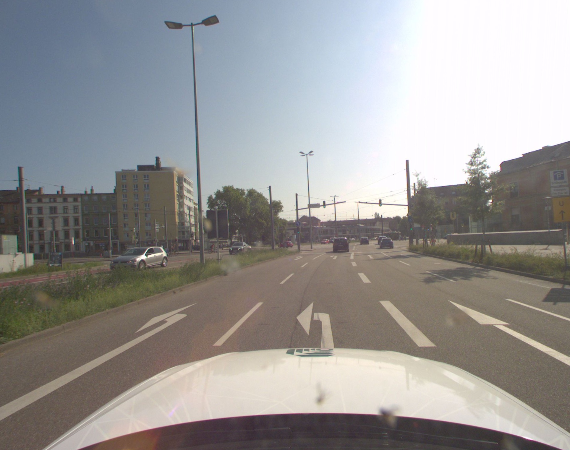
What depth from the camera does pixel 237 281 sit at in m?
11.2

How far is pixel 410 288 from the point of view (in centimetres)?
831

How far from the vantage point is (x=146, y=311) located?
6.85 meters

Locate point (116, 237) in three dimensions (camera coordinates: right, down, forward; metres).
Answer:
(-46.43, 3.52, 83.50)

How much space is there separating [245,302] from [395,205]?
3112 cm

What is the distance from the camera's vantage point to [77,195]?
83.3 meters

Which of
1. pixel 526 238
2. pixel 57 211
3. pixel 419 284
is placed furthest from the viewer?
pixel 57 211

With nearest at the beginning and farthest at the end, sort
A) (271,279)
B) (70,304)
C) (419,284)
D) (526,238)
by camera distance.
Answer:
1. (70,304)
2. (419,284)
3. (271,279)
4. (526,238)

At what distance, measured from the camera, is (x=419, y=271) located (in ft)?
41.2

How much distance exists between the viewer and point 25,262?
61.2ft

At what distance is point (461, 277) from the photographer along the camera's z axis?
10163mm

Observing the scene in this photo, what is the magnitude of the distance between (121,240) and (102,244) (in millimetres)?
7219

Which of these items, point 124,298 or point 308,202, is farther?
point 308,202

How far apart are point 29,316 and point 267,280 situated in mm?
6833

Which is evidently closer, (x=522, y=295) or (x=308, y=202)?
(x=522, y=295)

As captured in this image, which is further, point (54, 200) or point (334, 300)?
point (54, 200)

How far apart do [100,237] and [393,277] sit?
90814mm

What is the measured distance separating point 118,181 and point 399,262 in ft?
285

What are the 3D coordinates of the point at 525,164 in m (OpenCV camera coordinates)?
(38.78, -9.66, 43.67)

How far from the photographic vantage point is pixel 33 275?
17.1 meters

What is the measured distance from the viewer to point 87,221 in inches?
3279

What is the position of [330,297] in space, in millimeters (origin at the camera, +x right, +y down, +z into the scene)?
(1230, 1886, 7371)

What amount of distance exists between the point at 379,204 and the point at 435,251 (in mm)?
13875
